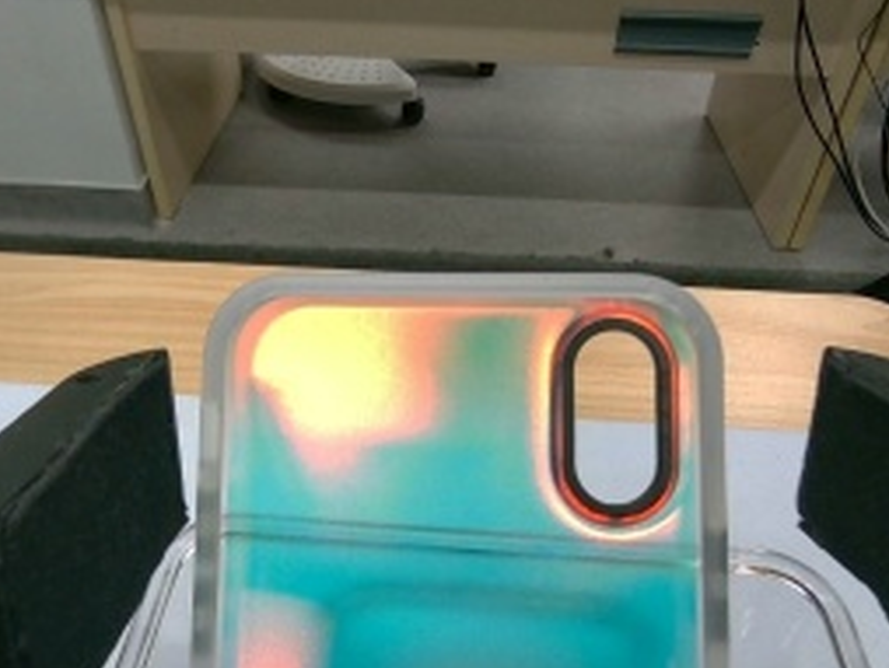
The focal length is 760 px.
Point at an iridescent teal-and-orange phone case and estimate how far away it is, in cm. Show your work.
Position in the image: (456, 533)
Opposite edges: (197, 515), (722, 515)
Span in pixels = 722 - 197 = 525 px
Physical span ≈ 6.4 cm
Distance from the camera = focal length × physical span / span in pixels = 760 × 6.4 / 525 = 9.3 cm
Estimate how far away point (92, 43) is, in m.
1.222
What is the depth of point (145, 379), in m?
0.087
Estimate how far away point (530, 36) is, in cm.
118.9
